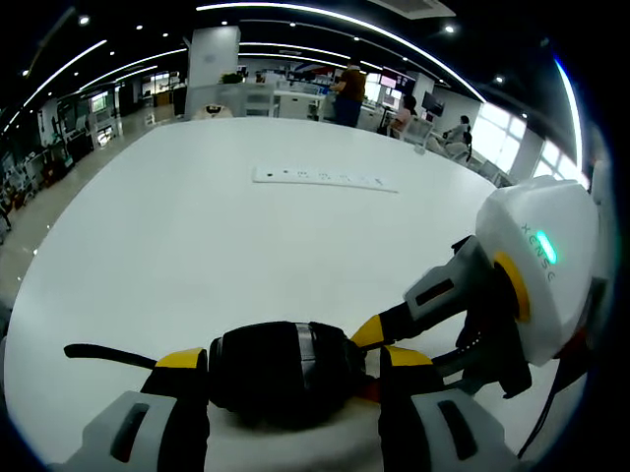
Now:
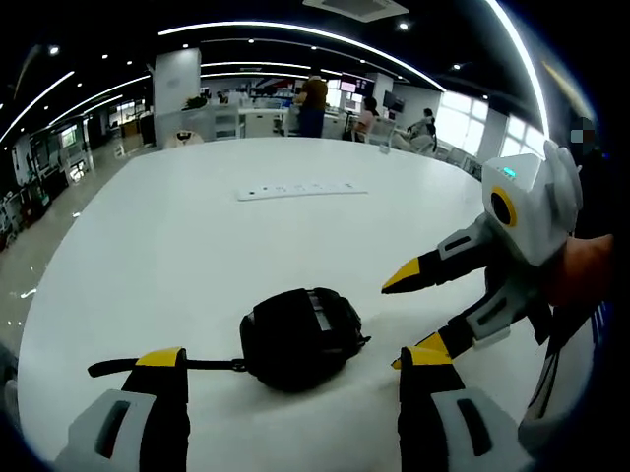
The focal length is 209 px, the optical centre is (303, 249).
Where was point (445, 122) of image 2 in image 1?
[481, 133]
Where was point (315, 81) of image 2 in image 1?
[353, 71]
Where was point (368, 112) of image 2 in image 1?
[406, 110]
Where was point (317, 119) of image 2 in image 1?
[353, 110]
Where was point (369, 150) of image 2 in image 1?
[404, 148]
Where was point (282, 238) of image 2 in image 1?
[295, 230]
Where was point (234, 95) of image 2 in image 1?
[272, 76]
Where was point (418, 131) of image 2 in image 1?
[454, 137]
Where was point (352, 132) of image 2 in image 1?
[388, 128]
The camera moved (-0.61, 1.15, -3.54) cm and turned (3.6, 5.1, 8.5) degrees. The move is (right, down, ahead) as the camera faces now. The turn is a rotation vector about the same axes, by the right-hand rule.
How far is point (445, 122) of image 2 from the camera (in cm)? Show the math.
Match in image 1: (481, 133)
Lens distortion: too large to triangulate
Depth by eye ≈ 399.0 cm
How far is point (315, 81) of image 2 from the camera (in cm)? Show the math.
Match in image 1: (353, 71)
Lens distortion: too large to triangulate
Depth by eye ≈ 215.0 cm
